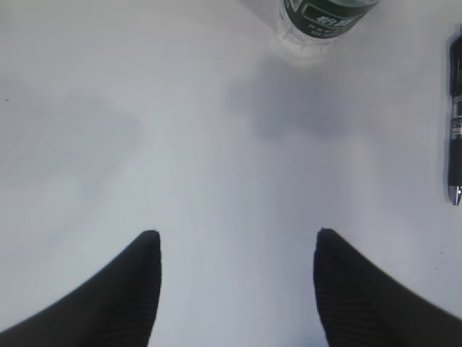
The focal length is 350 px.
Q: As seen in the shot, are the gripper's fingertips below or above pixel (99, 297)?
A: Above
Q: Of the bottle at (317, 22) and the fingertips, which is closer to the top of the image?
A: The bottle at (317, 22)
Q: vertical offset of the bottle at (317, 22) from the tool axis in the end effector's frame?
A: 2.9 inches up
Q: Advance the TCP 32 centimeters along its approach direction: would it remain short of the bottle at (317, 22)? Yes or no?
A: No
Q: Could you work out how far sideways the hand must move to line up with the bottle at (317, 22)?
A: 2.0 inches to the right
